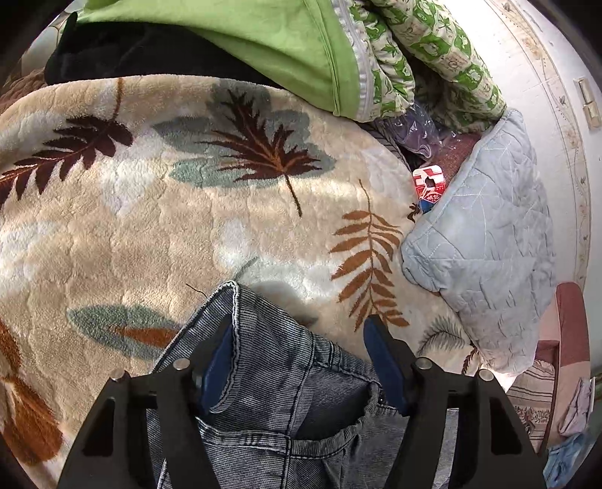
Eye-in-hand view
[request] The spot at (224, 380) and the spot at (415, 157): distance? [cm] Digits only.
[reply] 43.8
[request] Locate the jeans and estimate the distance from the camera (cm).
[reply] (286, 380), 12.6 centimeters
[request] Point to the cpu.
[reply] Can't see any cpu
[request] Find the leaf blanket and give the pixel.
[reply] (151, 226)
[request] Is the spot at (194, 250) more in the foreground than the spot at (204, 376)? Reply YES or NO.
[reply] NO
